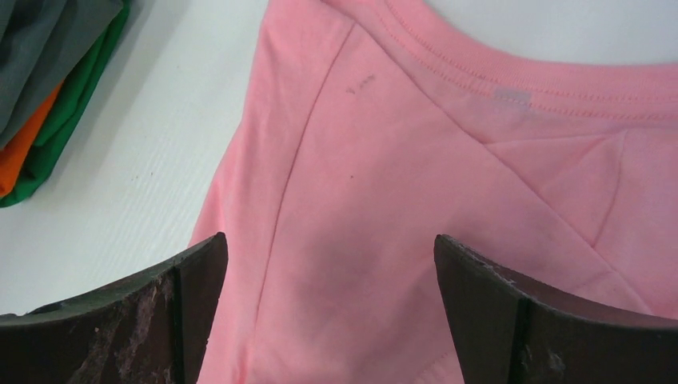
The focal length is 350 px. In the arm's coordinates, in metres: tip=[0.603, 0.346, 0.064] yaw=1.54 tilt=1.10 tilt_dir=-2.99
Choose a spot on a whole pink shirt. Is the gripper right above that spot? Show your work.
Whole pink shirt: at (415, 135)
Going straight down, the gripper lands at: (350, 245)
Gap right in the image ≈ 0.035 m
Gap up in the image ≈ 0.052 m
Image right, in the arm's axes = (cos(yaw), sin(yaw)) = (cos(1.54), sin(1.54)) = (0.031, 1.000)
Image up, in the arm's axes = (-sin(yaw), cos(yaw)) = (-1.000, 0.031)
Move = gap right × image right + gap up × image up = 0.035 × (0.031, 1.000) + 0.052 × (-1.000, 0.031) = (-0.051, 0.037) m
New position = tip + move = (0.603, 0.346) + (-0.051, 0.037) = (0.552, 0.383) m
Distance to move = √((-0.051)² + 0.037²) = 0.063 m
Lined up (within 0.02 m)? 0.063 ≥ 0.02, so no
